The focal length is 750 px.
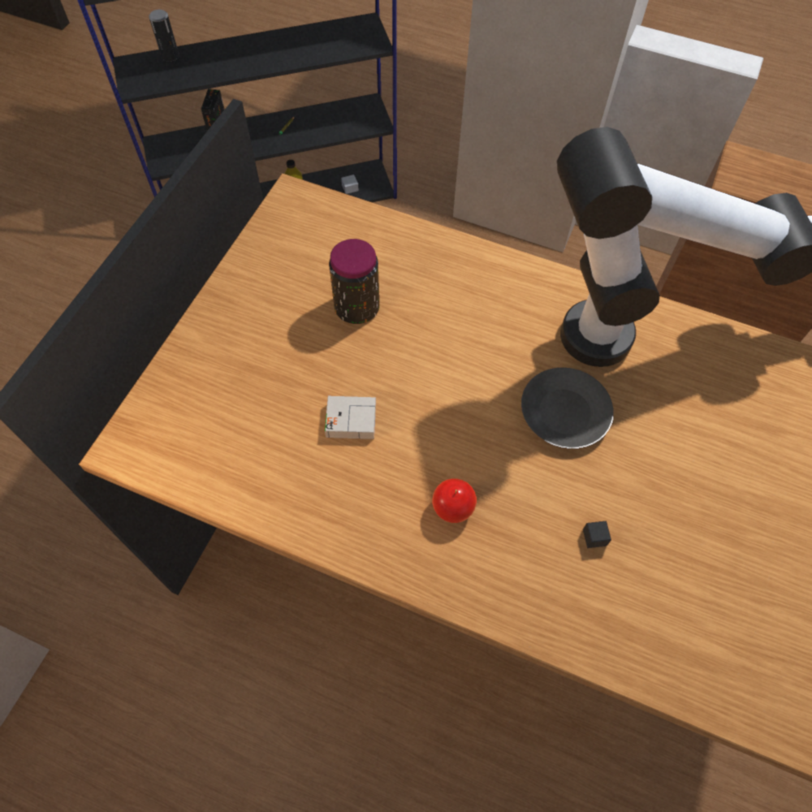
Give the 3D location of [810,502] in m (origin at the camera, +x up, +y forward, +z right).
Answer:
(-0.158, 1.235, 0.667)

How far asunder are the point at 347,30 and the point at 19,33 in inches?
70.97

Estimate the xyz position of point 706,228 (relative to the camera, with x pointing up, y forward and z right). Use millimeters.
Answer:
(260, 1101, 441)

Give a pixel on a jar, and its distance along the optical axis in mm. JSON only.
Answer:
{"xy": [355, 281], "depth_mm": 1284}

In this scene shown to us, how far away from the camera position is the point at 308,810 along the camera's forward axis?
1.811 m

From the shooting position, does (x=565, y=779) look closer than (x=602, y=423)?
No

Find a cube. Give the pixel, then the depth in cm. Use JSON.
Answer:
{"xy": [597, 534], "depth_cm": 117.1}

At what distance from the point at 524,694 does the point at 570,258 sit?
1.476m

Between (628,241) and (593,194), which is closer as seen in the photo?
(593,194)

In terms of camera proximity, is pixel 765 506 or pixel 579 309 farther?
pixel 579 309

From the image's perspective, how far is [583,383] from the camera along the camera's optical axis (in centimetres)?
132.5

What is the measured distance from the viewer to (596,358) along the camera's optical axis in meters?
1.331

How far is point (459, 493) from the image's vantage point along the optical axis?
1.167 metres

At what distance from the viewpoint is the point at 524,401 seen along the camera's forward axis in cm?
130.0

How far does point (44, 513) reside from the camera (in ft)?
7.119

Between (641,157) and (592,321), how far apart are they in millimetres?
1321

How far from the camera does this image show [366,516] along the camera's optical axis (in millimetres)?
1216

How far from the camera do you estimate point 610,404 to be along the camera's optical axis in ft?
4.254

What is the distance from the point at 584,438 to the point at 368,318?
1.463 feet
